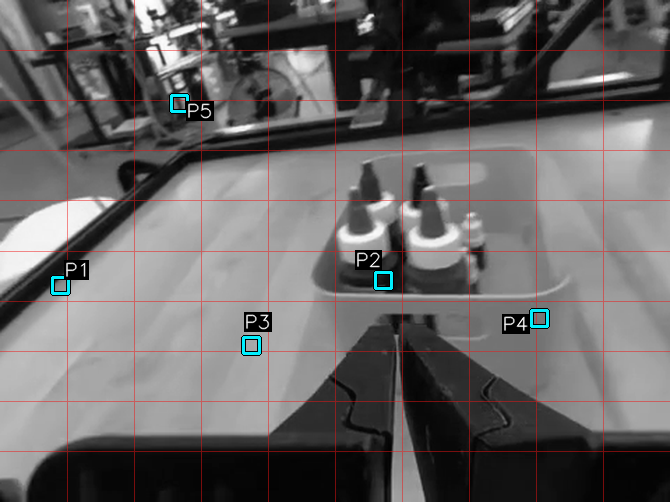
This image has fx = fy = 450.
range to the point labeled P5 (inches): 154
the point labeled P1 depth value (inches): 19
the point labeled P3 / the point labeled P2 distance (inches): 6
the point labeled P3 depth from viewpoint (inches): 14
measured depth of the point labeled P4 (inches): 9
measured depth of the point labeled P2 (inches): 10
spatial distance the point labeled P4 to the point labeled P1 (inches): 19
